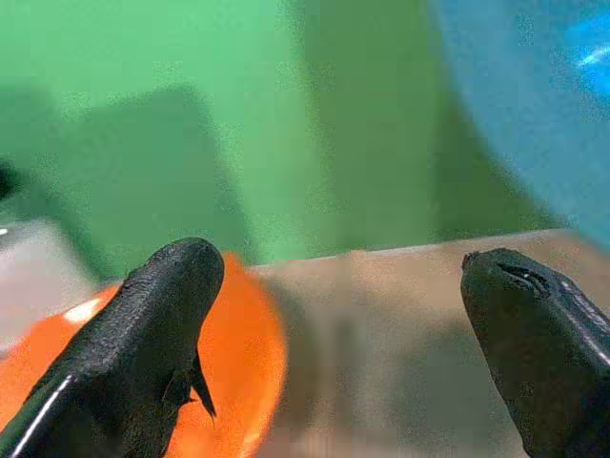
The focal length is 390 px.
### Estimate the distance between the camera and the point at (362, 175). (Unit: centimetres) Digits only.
33.0

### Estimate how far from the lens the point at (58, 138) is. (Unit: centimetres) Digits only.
33.1

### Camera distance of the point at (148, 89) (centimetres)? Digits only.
30.3

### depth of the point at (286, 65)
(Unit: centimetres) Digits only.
28.5

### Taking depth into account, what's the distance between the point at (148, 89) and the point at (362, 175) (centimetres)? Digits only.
18.5

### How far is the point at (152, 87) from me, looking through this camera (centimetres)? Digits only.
30.2

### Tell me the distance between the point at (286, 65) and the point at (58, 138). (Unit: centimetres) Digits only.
20.8

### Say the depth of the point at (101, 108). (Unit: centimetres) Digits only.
31.4

